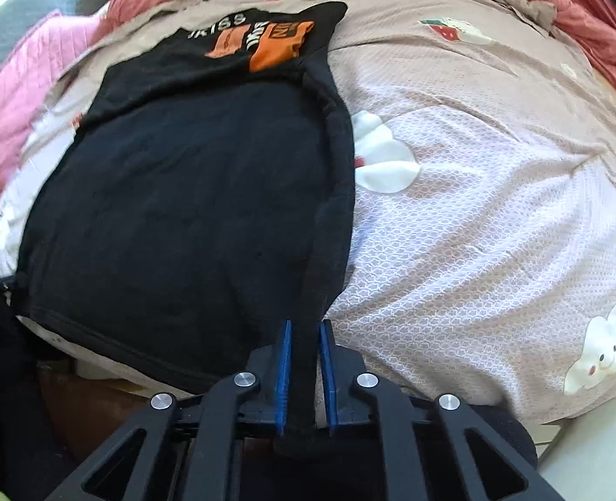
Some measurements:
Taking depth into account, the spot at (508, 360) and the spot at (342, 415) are 106 millimeters apart.
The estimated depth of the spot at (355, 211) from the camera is 151 millimeters.
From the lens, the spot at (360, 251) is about 140 millimeters away.
